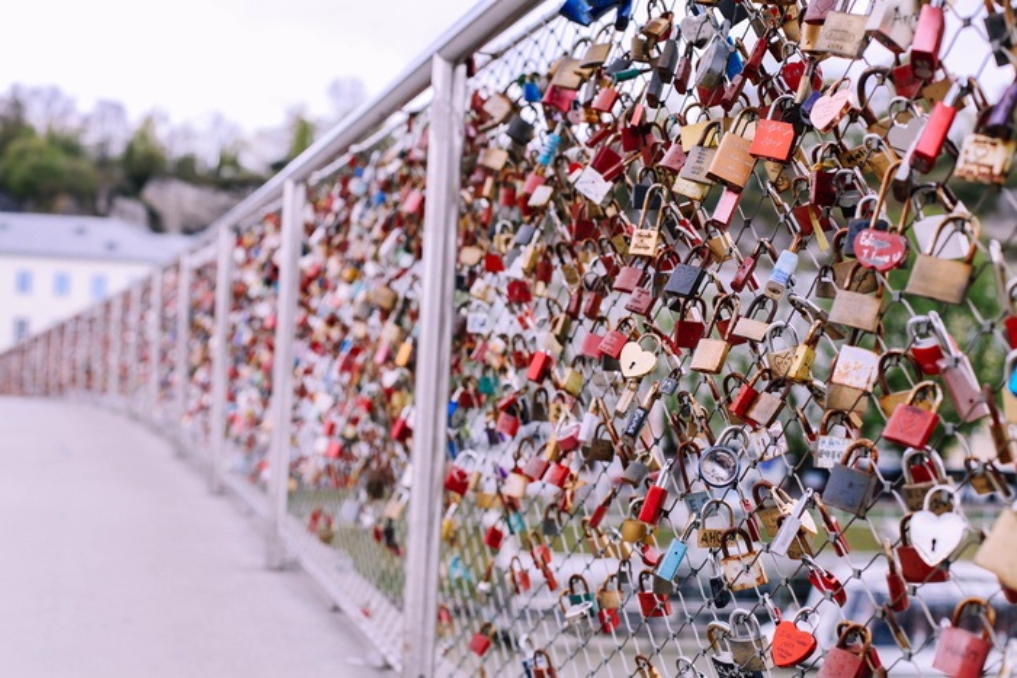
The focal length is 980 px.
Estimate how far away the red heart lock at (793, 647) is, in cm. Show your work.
Endpoints: (789, 621), (789, 667)
Actual size ≈ 4.7 cm
Apparent size = 667 − 621 = 46 px
Depth = focal length × actual size / apparent size = 980 × 4.7 / 46 = 100.1 cm
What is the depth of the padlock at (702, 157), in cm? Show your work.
Endpoints: (712, 122), (703, 184)
Actual size ≈ 7.5 cm
Apparent size = √((712 − 703)² + (184 − 122)²) = 63 px
Depth = focal length × actual size / apparent size = 980 × 7.5 / 63 = 116.7 cm
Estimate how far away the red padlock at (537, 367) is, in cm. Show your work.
Endpoints: (544, 350), (534, 382)
Actual size ≈ 5.4 cm
Apparent size = √((544 − 534)² + (382 − 350)²) = 34 px
Depth = focal length × actual size / apparent size = 980 × 5.4 / 34 = 155.6 cm
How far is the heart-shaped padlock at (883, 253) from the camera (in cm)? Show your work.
Endpoints: (853, 249), (908, 249)
Actual size ≈ 4.9 cm
Apparent size = 908 − 853 = 55 px
Depth = focal length × actual size / apparent size = 980 × 4.9 / 55 = 87.3 cm
